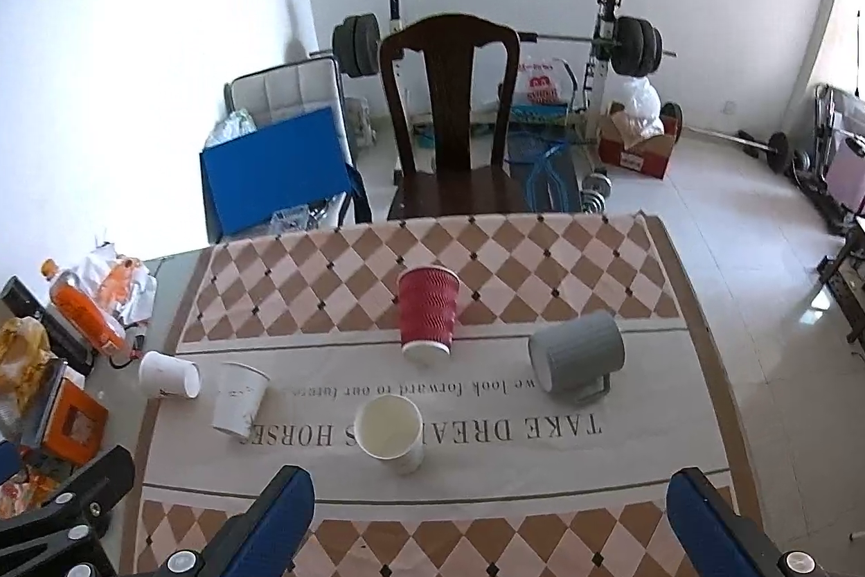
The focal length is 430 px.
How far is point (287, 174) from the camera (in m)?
1.14
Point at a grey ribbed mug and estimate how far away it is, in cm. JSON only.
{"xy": [575, 357], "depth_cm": 50.5}
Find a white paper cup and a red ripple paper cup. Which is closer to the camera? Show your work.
White paper cup: pixel (390, 422), depth ≈ 45.1 cm
Red ripple paper cup: pixel (424, 288), depth ≈ 55.4 cm
Comparison: 45.1 < 55.4
Closer to the camera: white paper cup
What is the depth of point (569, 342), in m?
0.51
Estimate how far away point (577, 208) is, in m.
1.71
